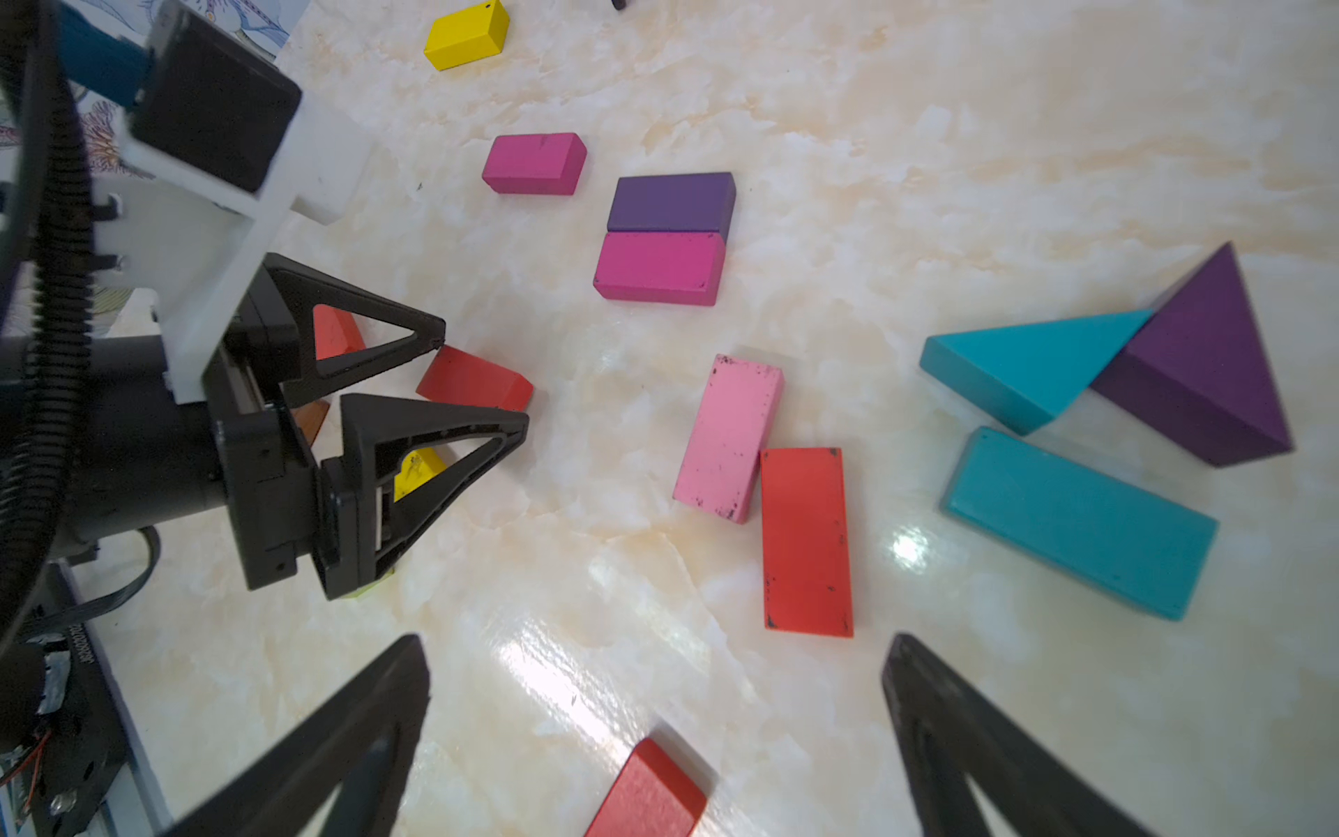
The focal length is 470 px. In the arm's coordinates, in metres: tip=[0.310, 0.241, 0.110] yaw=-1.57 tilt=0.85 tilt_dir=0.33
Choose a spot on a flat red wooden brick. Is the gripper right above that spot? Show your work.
Flat red wooden brick: at (805, 540)
Spot straight below the gripper: (745, 623)
Offset right in the image ≈ 0.026 m
Offset up in the image ≈ 0.028 m
Image right, in the arm's axes = (cos(yaw), sin(yaw)) = (cos(-1.57), sin(-1.57)) = (0.001, -1.000)
Image up, in the arm's axes = (-sin(yaw), cos(yaw)) = (1.000, 0.001)
Move = offset right × image right + offset up × image up = 0.026 × (0.001, -1.000) + 0.028 × (1.000, 0.001) = (0.028, -0.026) m
Target = tip + move = (0.310, 0.241) + (0.028, -0.026) = (0.338, 0.215) m
Distance to move = √(0.028² + (-0.026)²) = 0.038 m
Lined up (within 0.02 m)? 0.038 ≥ 0.02, so no
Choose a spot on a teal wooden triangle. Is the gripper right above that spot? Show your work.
Teal wooden triangle: at (1028, 370)
Spot straight below the gripper: (745, 623)
Offset right in the image ≈ 0.097 m
Offset up in the image ≈ 0.074 m
Image right, in the arm's axes = (cos(yaw), sin(yaw)) = (cos(-1.57), sin(-1.57)) = (0.001, -1.000)
Image up, in the arm's axes = (-sin(yaw), cos(yaw)) = (1.000, 0.001)
Move = offset right × image right + offset up × image up = 0.097 × (0.001, -1.000) + 0.074 × (1.000, 0.001) = (0.074, -0.097) m
Target = tip + move = (0.310, 0.241) + (0.074, -0.097) = (0.384, 0.144) m
Distance to move = √(0.074² + (-0.097)²) = 0.122 m
Lined up (within 0.02 m)? 0.122 ≥ 0.02, so no
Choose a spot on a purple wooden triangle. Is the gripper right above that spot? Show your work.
Purple wooden triangle: at (1204, 363)
Spot straight below the gripper: (745, 623)
Offset right in the image ≈ 0.138 m
Offset up in the image ≈ 0.070 m
Image right, in the arm's axes = (cos(yaw), sin(yaw)) = (cos(-1.57), sin(-1.57)) = (0.001, -1.000)
Image up, in the arm's axes = (-sin(yaw), cos(yaw)) = (1.000, 0.001)
Move = offset right × image right + offset up × image up = 0.138 × (0.001, -1.000) + 0.070 × (1.000, 0.001) = (0.070, -0.138) m
Target = tip + move = (0.310, 0.241) + (0.070, -0.138) = (0.380, 0.103) m
Distance to move = √(0.070² + (-0.138)²) = 0.155 m
Lined up (within 0.02 m)? 0.155 ≥ 0.02, so no
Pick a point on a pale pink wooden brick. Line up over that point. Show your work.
Pale pink wooden brick: at (729, 436)
Spot straight below the gripper: (745, 623)
Offset right in the image ≈ 0.000 m
Offset up in the image ≈ 0.066 m
Image right, in the arm's axes = (cos(yaw), sin(yaw)) = (cos(-1.57), sin(-1.57)) = (0.001, -1.000)
Image up, in the arm's axes = (-sin(yaw), cos(yaw)) = (1.000, 0.001)
Move = offset right × image right + offset up × image up = 0.000 × (0.001, -1.000) + 0.066 × (1.000, 0.001) = (0.066, 0.000) m
Target = tip + move = (0.310, 0.241) + (0.066, 0.000) = (0.376, 0.241) m
Distance to move = √(0.066² + 0.000²) = 0.066 m
Lined up before moving (within 0.02 m)? 0.066 ≥ 0.02, so no
